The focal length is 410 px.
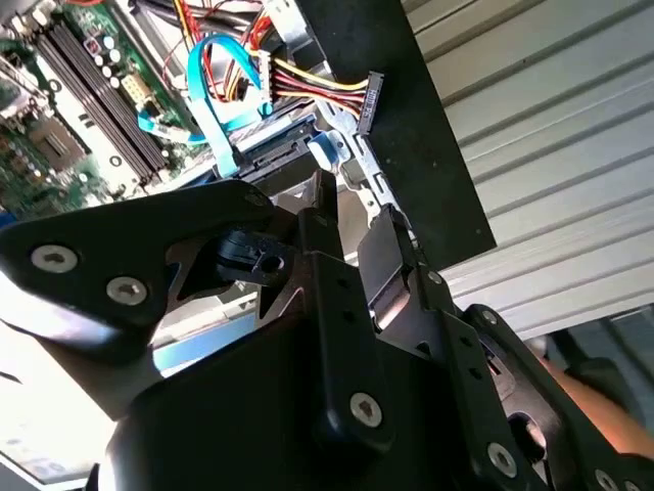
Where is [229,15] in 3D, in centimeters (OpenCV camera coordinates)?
(-6.1, -14.4, 25.3)

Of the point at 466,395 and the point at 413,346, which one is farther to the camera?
the point at 413,346

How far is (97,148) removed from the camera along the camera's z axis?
36.3 cm

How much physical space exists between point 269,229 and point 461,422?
2.63 inches

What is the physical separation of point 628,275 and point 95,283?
492mm

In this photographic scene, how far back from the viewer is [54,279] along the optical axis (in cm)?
6.5

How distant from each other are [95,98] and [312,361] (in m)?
0.349

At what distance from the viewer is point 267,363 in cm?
7.3

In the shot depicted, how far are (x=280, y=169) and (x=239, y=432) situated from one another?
0.169 metres

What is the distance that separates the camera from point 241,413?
6.3 cm

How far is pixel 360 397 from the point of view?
6.7cm

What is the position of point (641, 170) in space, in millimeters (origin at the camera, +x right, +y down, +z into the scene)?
(280, -65, 354)

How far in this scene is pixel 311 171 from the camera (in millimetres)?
214

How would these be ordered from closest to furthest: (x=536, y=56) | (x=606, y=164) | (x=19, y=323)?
(x=19, y=323)
(x=536, y=56)
(x=606, y=164)

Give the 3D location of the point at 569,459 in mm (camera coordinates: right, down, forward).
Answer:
(51, 45, 84)

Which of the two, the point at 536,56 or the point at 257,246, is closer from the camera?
the point at 257,246

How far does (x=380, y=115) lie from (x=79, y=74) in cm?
27.9

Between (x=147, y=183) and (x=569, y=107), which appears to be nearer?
(x=569, y=107)

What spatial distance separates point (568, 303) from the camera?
0.434 m

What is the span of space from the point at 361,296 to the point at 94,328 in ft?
0.173

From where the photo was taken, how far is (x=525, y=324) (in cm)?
45.5

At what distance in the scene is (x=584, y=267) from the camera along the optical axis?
410mm

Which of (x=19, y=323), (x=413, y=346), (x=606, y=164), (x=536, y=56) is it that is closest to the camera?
(x=19, y=323)
